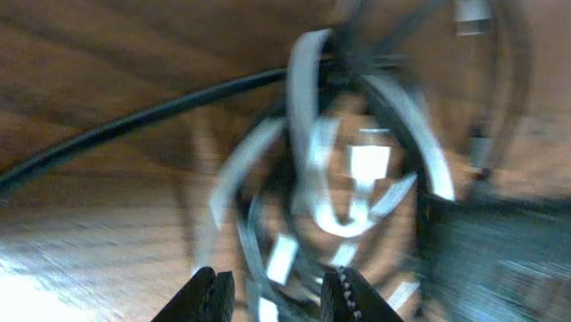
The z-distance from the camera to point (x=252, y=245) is 5 inches.
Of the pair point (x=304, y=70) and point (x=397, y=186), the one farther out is point (x=397, y=186).
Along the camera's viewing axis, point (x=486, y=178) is 9 inches out.
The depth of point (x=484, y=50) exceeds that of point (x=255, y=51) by 3 inches.
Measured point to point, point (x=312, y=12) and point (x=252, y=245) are 3 inches apart.
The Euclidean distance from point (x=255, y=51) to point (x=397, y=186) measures 4 inches.
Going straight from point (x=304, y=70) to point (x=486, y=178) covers 6 inches.
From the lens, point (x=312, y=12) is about 5 inches away.
